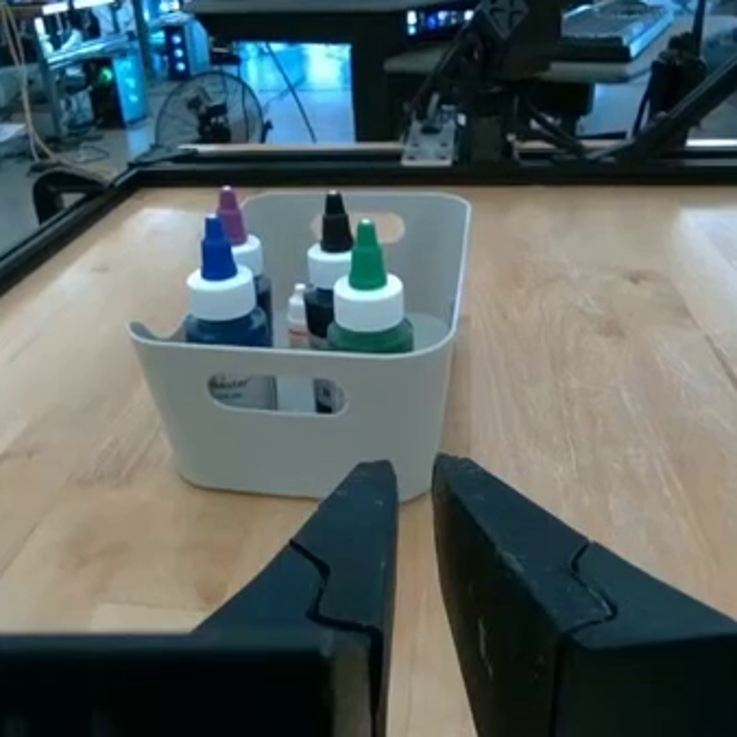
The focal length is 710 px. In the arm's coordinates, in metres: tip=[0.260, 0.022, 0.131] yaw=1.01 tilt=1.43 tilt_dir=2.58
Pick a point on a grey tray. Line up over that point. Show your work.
Grey tray: pixel (291, 397)
Where the gripper would land: below the picture
Gap right in the picture: about -0.037 m
Gap up in the picture: about 0.179 m
Picture right, in the arm's axes = (cos(yaw), sin(yaw)) = (cos(1.01), sin(1.01)) = (0.532, 0.847)
Picture up, in the arm's axes = (-sin(yaw), cos(yaw)) = (-0.847, 0.532)
Move = gap right * picture right + gap up * picture up = -0.037 * (0.532, 0.847) + 0.179 * (-0.847, 0.532) = (-0.171, 0.064) m
Target = tip + move = (0.260, 0.022) + (-0.171, 0.064) = (0.089, 0.086) m
Length of the move = sqrt((-0.171)^2 + 0.064^2) = 0.183 m
Lined up to begin with (within 0.02 m)? 0.183 >= 0.02, so no
